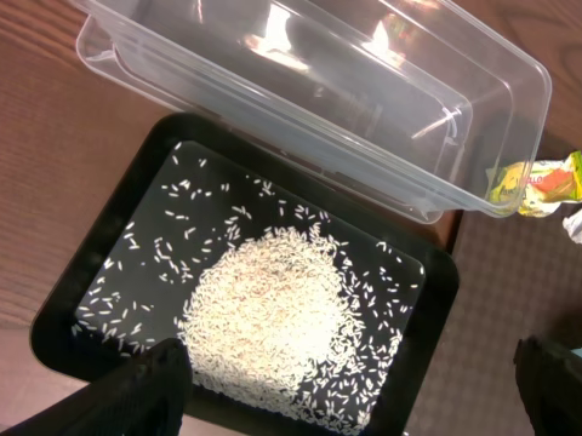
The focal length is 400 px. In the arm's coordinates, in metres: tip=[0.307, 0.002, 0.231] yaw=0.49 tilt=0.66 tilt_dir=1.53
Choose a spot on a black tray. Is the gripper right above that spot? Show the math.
Black tray: at (72, 355)
Spot straight below the gripper: (240, 287)
Offset right in the picture ≈ -0.112 m
Offset up in the picture ≈ -0.044 m
Picture right, in the arm's axes = (cos(yaw), sin(yaw)) = (cos(0.49), sin(0.49)) = (0.882, 0.471)
Picture up, in the arm's axes = (-sin(yaw), cos(yaw)) = (-0.471, 0.882)
Move = offset right × picture right + offset up × picture up = -0.112 × (0.882, 0.471) + (-0.044) × (-0.471, 0.882) = (-0.078, -0.092) m
New position = tip + move = (0.307, 0.002) + (-0.078, -0.092) = (0.229, -0.090) m
Length of the move = √((-0.078)² + (-0.092)²) = 0.121 m
Lined up (within 0.02 m)? 0.121 ≥ 0.02, so no
